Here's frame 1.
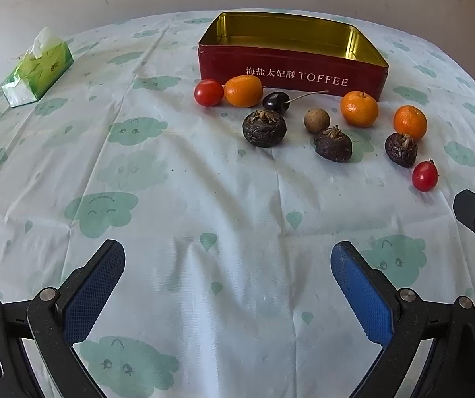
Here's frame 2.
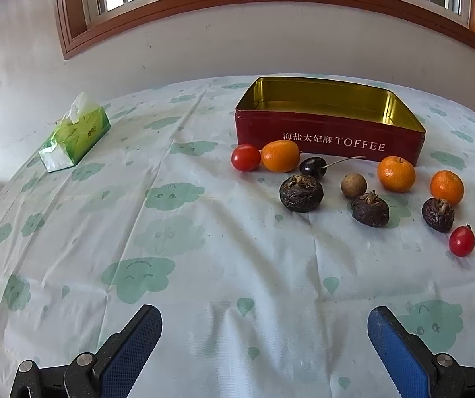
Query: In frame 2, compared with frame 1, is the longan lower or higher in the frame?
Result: Lower
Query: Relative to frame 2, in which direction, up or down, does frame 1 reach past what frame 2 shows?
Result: Down
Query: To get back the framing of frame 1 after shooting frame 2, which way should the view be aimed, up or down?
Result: Down
